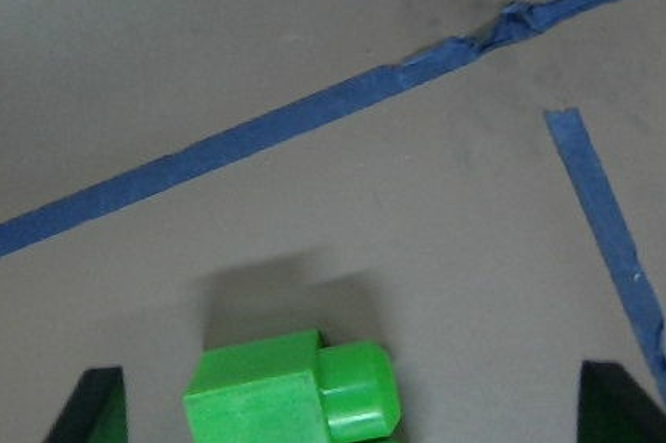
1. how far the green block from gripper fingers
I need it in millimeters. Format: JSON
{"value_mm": 52}
